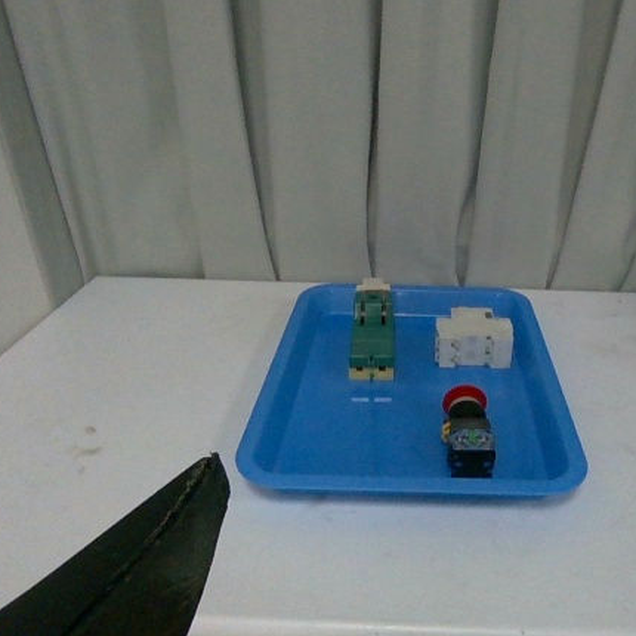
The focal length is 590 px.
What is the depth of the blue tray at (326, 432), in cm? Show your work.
Real size ≈ 25.9 cm
Edge pixels: (264, 386), (563, 395)
Size in pixels = √((563 − 264)² + (395 − 386)²) = 299 px
Distance = focal length × real size ÷ size in pixels = 590 × 25.9 ÷ 299 = 51.1 cm
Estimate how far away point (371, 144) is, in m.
0.672
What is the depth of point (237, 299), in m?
0.718
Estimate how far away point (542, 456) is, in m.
0.484
